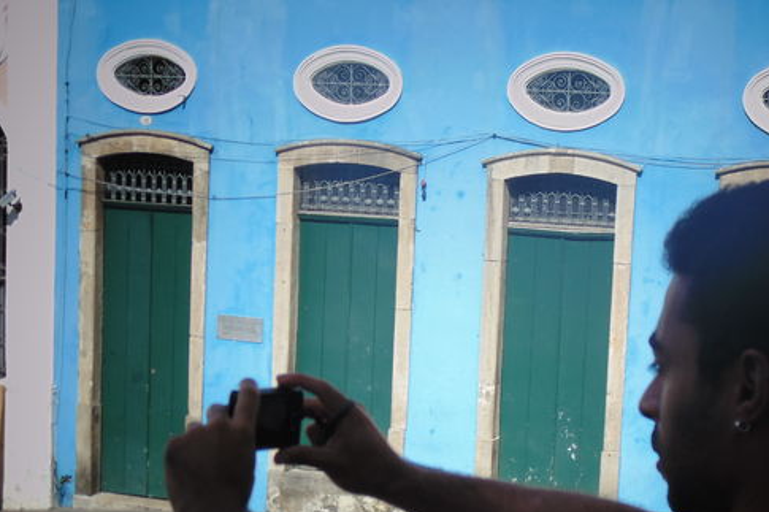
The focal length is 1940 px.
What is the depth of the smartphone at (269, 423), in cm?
186.0
